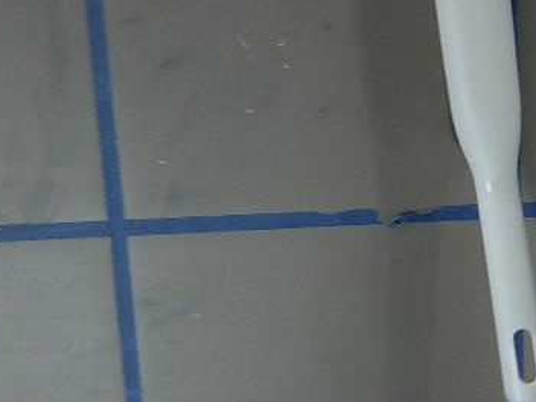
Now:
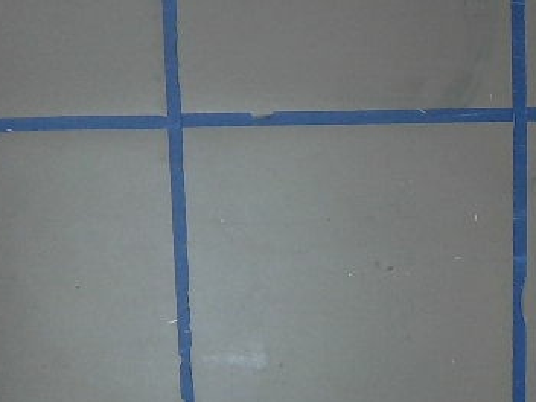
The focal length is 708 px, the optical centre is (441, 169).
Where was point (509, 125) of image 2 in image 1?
[105, 241]
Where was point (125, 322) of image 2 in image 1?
out of view
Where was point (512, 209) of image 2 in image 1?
[118, 337]
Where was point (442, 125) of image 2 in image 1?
[23, 244]
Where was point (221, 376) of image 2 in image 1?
out of view
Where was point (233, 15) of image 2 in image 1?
out of view
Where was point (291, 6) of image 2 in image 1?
out of view
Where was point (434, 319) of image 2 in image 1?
out of view
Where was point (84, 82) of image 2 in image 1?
out of view
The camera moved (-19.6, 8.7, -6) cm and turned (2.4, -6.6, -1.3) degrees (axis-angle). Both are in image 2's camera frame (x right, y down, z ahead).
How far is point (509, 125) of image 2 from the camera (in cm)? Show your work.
Same point in image 1: (105, 241)
Lens distortion: small
Without the rotation = (105, 241) rotated by (-2.4, 6.6, 1.3) degrees = (197, 261)
Shift in x = 197 − 509 = -312 px
Pixels from centre = 197 − 441 = -244 px
Depth = (focal length × move right − pixels from centre × move ahead) / shift = (708 × (-19.6) − (-244) × (-6)) / (-312) = (-13876.8 − 1464) / (-312) = -15340.8 / (-312) = 49.2 cm
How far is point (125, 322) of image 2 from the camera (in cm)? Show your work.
Same point in image 1: out of view, so can't triangulate
Depth by eye ≈ 51.4 cm
